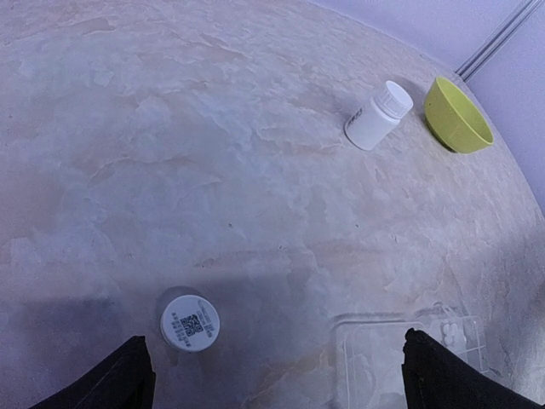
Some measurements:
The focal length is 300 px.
Question: Switching this landscape shot to portrait by rotating it 90 degrees to the right, is the round white bottle cap seen at <190, 319> above or below the small white cap seen at <392, 98>?
[A] below
[B] above
Answer: [B]

Question: Tearing strips off a print of this image starting at its bottom, which of the small white cap seen at <392, 98> or the round white bottle cap seen at <190, 319> is torn away first?
[A] the small white cap
[B] the round white bottle cap
Answer: [B]

Question: If the small white cap seen at <392, 98> were shoved to the right across the picture, would it head toward the middle or the edge?
[A] the edge
[B] the middle
Answer: [A]

